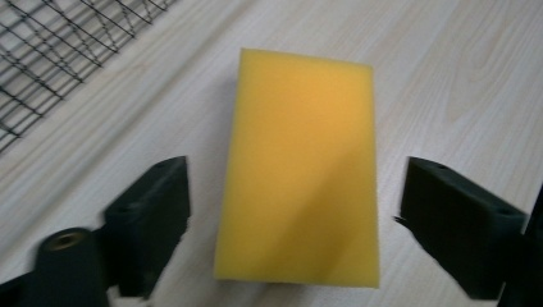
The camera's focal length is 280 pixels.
Operator: What's the grasp width for the sponge at pixel <297, 168>? (in cm) Digits only.
Robot: 6.5
Operator: Tell me the distance from the viewpoint to the sponge at pixel <297, 168>. (in cm) Digits only.
Robot: 12.0
Operator: Compute the real length of the sponge at pixel <297, 168>. (in cm) Digits only.
Robot: 10.3
